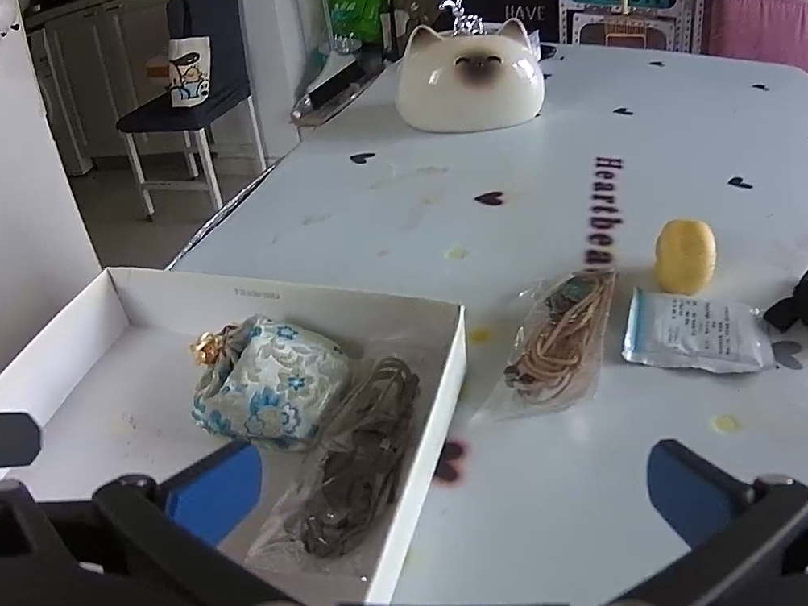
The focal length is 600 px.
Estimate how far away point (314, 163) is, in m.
0.63
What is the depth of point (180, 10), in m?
1.62
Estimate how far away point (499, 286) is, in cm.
43.2
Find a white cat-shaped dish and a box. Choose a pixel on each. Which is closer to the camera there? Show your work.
White cat-shaped dish: pixel (462, 85), depth: about 63.7 cm
Box: pixel (108, 375), depth: about 36.6 cm
Compare the depths: 36.6 < 63.7
Closer: box
